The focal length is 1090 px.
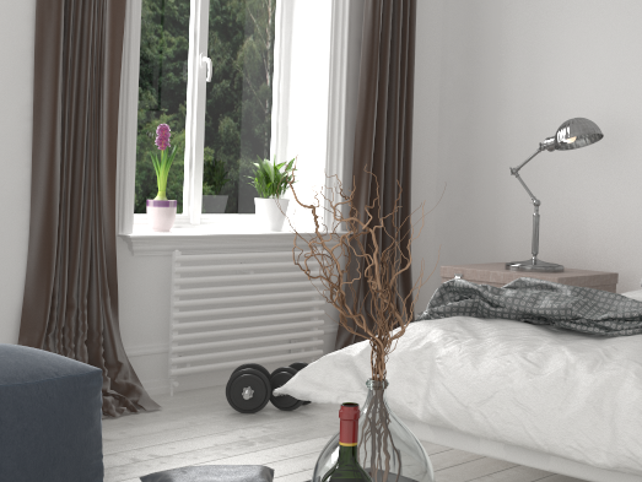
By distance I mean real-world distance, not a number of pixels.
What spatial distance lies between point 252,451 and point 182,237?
3.98 ft

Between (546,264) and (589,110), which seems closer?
(546,264)

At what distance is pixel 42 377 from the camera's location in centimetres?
311

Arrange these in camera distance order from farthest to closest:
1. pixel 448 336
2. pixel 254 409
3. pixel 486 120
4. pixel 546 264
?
pixel 486 120, pixel 546 264, pixel 254 409, pixel 448 336

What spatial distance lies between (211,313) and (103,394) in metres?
0.65

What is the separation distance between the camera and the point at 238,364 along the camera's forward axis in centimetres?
490

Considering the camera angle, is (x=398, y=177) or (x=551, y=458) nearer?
(x=551, y=458)

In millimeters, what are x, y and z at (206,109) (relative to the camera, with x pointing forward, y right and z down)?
(5266, -544, -631)

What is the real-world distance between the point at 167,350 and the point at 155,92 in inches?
46.8

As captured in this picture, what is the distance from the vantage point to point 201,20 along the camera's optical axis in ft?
16.9

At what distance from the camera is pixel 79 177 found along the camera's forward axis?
170 inches

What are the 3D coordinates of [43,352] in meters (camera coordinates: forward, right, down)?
(3.28, -0.80, 0.32)

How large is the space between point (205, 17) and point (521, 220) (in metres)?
1.88

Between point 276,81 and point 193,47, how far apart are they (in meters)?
0.55

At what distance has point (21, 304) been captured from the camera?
14.0 ft

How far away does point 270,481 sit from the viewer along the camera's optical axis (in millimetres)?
3138

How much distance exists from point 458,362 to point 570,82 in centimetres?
276

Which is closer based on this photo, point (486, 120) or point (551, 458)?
point (551, 458)

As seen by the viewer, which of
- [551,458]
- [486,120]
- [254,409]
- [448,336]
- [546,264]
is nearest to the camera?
[551,458]

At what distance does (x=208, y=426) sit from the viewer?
4150 mm

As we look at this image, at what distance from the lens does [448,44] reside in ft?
19.3

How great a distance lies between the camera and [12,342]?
4252 millimetres

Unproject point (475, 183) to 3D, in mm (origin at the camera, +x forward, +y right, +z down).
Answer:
(5769, 827, -308)
